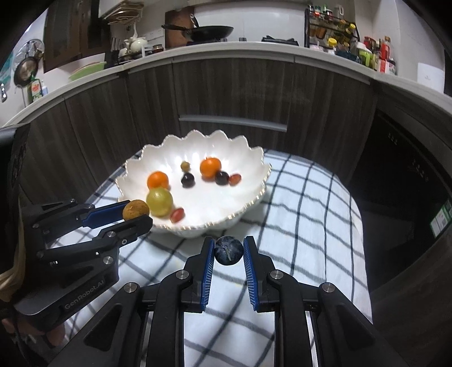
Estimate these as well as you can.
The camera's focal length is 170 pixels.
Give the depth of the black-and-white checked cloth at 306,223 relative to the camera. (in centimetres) Looks like 27.9 cm.
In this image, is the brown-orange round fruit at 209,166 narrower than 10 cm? Yes.
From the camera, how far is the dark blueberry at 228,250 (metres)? I'd estimate 0.114 m.
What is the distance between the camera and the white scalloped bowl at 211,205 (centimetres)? Around 31.3 cm.
